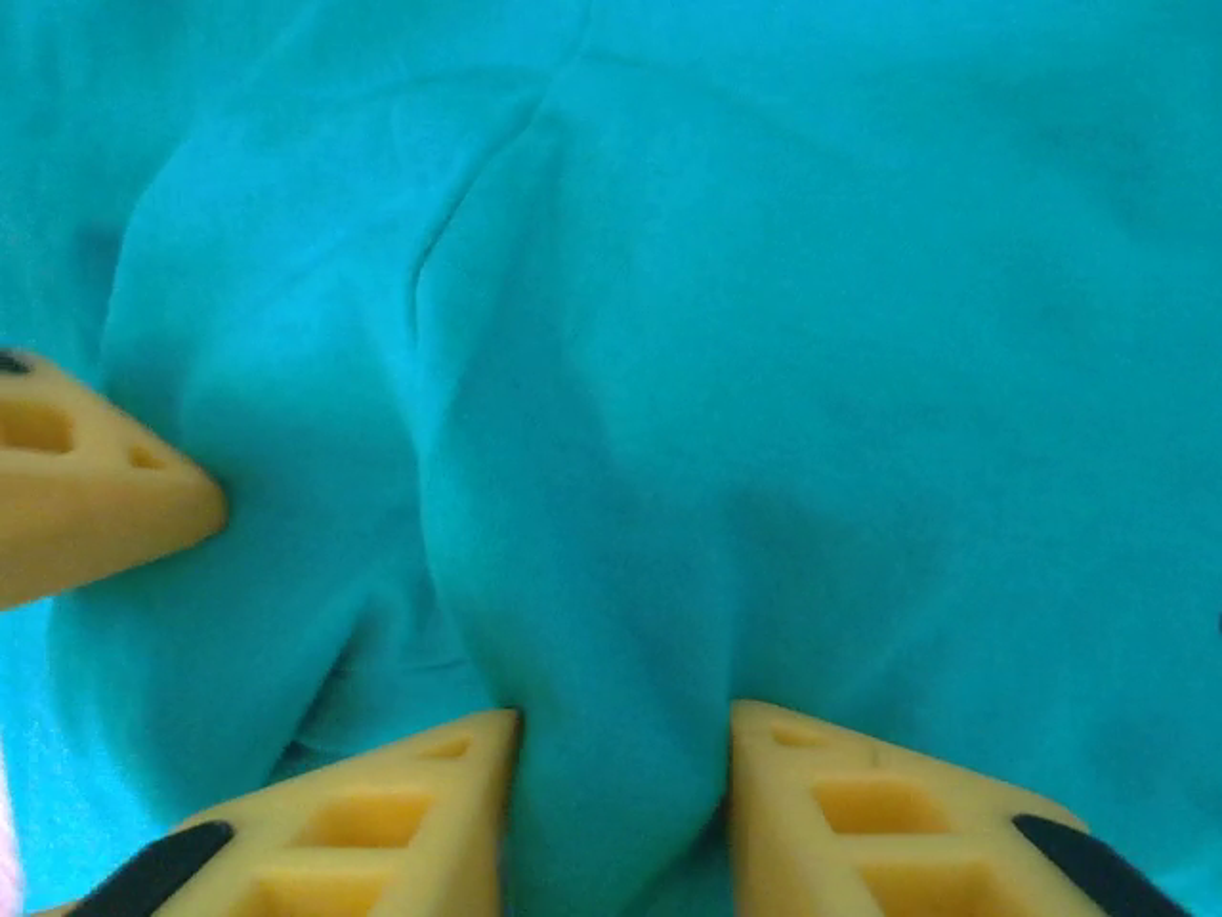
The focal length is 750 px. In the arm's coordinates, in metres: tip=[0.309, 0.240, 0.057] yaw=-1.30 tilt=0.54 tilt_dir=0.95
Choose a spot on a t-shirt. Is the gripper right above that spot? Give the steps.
T-shirt: at (611, 574)
Spot straight below the gripper: (622, 741)
Error right in the picture ≈ -0.003 m
Error up in the picture ≈ 0.020 m
Picture right, in the arm's axes = (cos(yaw), sin(yaw)) = (cos(-1.30), sin(-1.30)) = (0.267, -0.964)
Picture up, in the arm's axes = (-sin(yaw), cos(yaw)) = (0.964, 0.267)
Move = error right × picture right + error up × picture up = -0.003 × (0.267, -0.964) + 0.020 × (0.964, 0.267) = (0.018, 0.008) m
Goal = tip + move = (0.309, 0.240) + (0.018, 0.008) = (0.327, 0.248) m
Length of the move = √(0.018² + 0.008²) = 0.01970 m
Lined up (within 0.02 m)? 0.01970 < 0.02, so yes
